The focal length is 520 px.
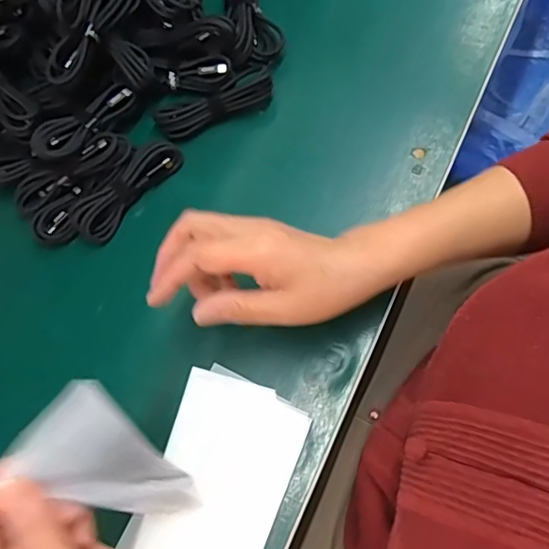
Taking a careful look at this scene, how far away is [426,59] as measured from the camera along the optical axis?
0.496 metres

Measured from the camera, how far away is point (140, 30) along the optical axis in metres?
0.479

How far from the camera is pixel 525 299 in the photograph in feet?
0.831

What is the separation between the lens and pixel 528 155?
15.01 inches

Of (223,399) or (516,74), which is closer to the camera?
(223,399)

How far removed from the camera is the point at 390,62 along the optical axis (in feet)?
1.654

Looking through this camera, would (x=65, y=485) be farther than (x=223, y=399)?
No

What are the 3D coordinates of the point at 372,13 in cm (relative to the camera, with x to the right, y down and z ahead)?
(9.8, -26.3, 52.5)

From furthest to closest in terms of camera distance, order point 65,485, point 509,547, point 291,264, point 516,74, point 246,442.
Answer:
1. point 516,74
2. point 246,442
3. point 291,264
4. point 65,485
5. point 509,547

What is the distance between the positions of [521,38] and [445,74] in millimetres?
1119

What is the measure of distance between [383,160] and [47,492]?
14.28 inches

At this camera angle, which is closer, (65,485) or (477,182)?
(65,485)

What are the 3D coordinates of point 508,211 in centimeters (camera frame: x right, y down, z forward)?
(16.2, -4.3, 36.1)

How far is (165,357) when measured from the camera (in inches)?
19.35

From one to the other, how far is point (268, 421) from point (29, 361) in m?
0.234

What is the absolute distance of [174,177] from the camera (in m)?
0.479

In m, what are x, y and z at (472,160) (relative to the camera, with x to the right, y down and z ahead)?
(0.411, -0.235, 1.081)

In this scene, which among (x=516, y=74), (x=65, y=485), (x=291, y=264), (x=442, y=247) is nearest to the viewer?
(x=65, y=485)

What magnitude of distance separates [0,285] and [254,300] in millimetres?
289

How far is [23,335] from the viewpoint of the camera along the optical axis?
0.477 meters

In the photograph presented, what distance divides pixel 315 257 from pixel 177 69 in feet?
0.881

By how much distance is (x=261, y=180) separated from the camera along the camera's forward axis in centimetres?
47.4
